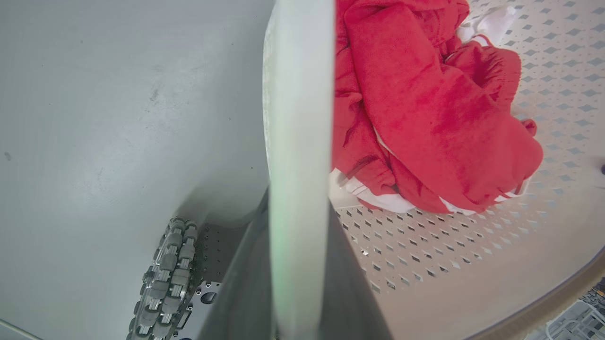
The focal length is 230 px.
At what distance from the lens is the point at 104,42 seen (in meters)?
0.206

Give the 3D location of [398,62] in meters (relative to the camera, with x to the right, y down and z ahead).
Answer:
(0.074, -0.077, 0.176)

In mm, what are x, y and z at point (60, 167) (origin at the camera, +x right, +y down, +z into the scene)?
(-257, 5, 235)

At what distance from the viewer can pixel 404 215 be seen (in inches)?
8.98

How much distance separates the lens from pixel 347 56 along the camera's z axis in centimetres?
19.2

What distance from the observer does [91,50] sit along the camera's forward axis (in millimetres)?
205

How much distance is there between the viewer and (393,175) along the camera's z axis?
8.65 inches

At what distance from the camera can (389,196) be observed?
8.97 inches

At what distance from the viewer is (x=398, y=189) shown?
225mm

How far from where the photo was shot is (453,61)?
209 mm

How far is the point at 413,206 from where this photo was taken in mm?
228
